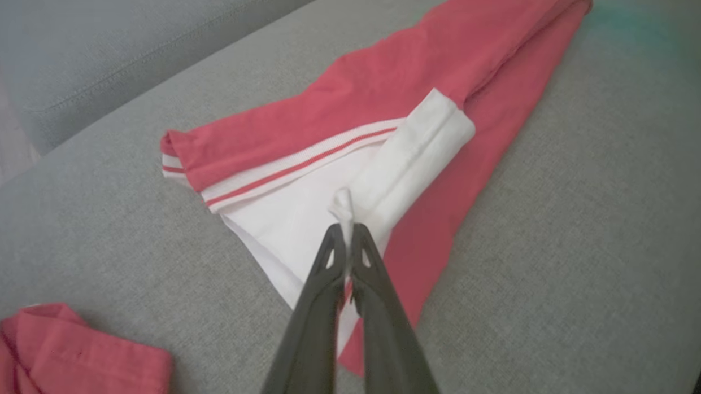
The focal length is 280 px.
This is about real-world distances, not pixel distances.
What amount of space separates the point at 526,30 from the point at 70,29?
0.584m

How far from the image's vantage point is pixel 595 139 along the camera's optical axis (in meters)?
0.200

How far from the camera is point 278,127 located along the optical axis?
0.176m

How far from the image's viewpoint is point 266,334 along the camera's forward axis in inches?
5.54

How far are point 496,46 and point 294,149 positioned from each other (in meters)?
0.171

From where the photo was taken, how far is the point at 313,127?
0.178 m

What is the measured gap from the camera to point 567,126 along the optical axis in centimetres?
20.5

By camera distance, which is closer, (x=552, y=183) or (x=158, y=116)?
(x=552, y=183)

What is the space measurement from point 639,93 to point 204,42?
0.518 metres

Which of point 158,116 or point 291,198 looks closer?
point 291,198

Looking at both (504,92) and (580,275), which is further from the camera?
(504,92)

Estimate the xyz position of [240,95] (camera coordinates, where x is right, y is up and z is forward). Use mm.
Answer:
(-95, 88, 240)

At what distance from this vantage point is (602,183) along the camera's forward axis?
18.4 cm

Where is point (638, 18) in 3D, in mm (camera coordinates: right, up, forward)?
(312, 194, 286)

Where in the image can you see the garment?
[382, 94]

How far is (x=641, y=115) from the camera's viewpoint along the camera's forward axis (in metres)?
0.214

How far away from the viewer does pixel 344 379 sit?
0.130m

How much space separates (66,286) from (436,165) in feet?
0.761
